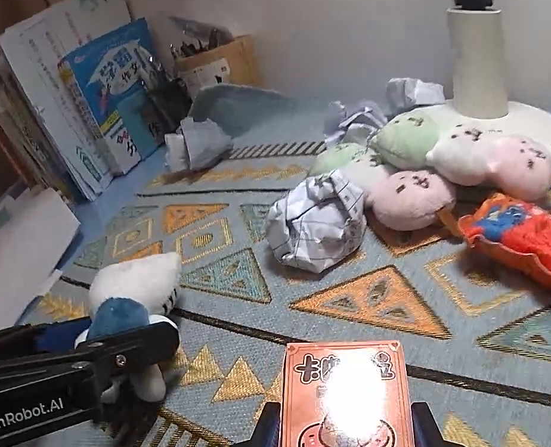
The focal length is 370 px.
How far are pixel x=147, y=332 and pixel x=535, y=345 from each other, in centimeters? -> 18.1 cm
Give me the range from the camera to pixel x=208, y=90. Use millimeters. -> 414 mm
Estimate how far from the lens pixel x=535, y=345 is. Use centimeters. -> 12.9 cm
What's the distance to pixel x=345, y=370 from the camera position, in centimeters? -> 11.0 cm
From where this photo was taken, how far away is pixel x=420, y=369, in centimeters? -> 14.2 cm
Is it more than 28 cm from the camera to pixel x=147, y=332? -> no
